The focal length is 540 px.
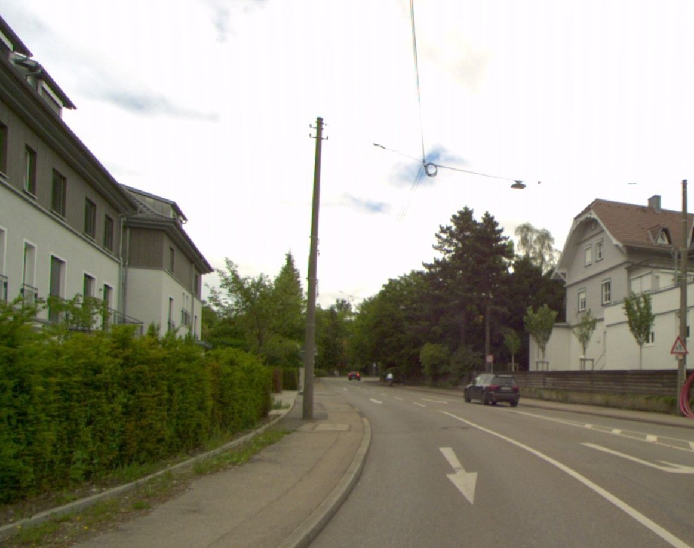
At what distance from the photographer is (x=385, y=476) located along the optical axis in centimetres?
876

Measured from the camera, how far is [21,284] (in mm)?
19916

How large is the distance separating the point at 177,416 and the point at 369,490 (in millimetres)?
3377

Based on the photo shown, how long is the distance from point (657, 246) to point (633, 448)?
28.2m

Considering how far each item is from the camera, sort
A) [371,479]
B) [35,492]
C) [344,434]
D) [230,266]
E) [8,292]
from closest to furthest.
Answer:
[35,492] → [371,479] → [344,434] → [230,266] → [8,292]

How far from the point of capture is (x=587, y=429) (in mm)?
14800

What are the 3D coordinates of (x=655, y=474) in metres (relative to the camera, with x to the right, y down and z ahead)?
(4.71, 3.02, 7.16)

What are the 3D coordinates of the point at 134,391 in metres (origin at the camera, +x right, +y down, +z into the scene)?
(-2.74, 1.66, 8.25)

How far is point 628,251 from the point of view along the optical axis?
34059 millimetres

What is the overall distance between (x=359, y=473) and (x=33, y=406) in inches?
172

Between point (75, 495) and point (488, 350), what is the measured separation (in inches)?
1631

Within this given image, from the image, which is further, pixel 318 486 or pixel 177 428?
pixel 177 428

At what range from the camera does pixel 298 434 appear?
13.6m

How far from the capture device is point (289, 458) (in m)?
10.2

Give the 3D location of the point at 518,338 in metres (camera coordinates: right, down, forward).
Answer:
(16.27, 5.77, 49.43)

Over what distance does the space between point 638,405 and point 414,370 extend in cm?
5460

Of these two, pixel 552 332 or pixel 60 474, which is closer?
pixel 60 474

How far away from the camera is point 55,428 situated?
6839 millimetres

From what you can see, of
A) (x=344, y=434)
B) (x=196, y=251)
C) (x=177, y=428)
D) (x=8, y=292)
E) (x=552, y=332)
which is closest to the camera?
(x=177, y=428)

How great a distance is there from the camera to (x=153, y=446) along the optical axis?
8.42 m

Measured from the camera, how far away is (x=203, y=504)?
693 cm

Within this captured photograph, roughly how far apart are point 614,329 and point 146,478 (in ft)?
103

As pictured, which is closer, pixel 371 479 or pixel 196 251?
pixel 371 479
